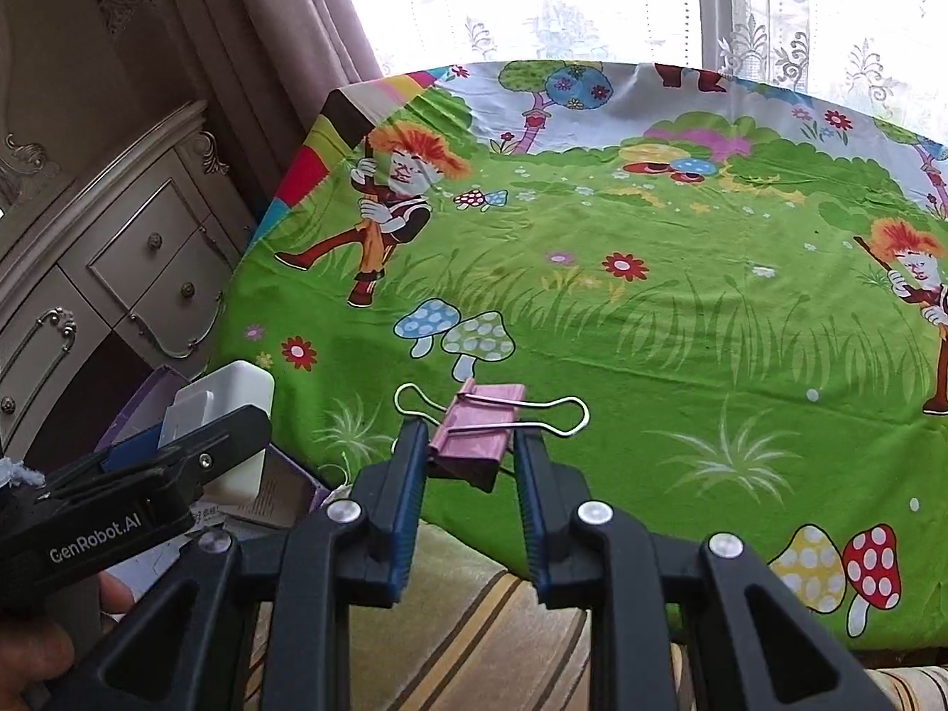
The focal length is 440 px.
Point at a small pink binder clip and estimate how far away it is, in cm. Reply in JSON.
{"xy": [471, 442], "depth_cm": 11.5}
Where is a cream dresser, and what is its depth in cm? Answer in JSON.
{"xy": [135, 249], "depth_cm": 53.1}
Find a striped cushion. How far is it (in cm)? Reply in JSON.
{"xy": [466, 679], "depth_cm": 12.9}
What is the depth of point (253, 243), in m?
0.401
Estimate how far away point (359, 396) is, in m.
0.321
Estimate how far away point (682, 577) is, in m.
0.061
